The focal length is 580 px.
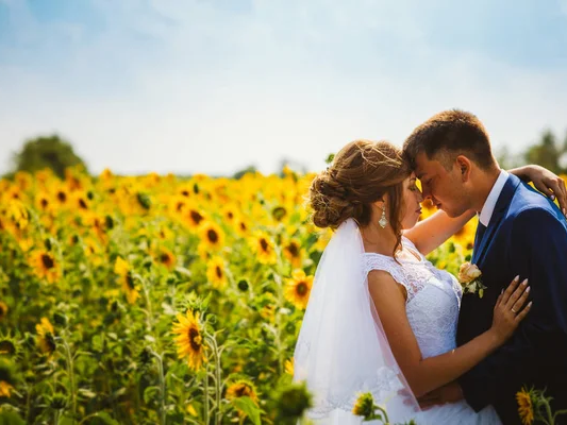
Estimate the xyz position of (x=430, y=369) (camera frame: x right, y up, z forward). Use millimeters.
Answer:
(610, -652, 2380)

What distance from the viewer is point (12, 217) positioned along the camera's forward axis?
5.50 meters

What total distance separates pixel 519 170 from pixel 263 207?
2647mm

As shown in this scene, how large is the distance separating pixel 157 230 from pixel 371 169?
10.2 ft

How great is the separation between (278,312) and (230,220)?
2.69 metres

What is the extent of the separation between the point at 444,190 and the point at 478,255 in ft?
1.15

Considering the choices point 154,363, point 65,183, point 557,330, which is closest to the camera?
point 557,330

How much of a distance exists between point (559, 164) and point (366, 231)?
41.4 m

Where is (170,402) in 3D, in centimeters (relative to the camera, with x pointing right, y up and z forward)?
(-67, -113, 343)

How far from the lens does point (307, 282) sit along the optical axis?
350 centimetres

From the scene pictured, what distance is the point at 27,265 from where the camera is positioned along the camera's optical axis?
5.17m

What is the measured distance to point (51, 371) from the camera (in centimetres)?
319

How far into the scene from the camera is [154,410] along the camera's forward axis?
10.9ft

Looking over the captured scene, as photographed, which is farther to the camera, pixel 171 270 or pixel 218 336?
pixel 171 270

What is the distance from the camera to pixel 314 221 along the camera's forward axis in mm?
2822

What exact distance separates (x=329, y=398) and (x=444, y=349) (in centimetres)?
58

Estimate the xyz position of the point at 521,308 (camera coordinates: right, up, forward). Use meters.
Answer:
(0.96, -0.39, 2.29)

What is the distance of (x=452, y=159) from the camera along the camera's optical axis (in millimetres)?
2599

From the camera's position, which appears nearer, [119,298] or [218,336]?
[218,336]

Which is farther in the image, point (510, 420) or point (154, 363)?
point (154, 363)

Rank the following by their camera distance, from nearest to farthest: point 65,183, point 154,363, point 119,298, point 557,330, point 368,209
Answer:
point 557,330 < point 368,209 < point 154,363 < point 119,298 < point 65,183

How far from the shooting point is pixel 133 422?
3713 millimetres

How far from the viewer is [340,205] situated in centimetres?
266
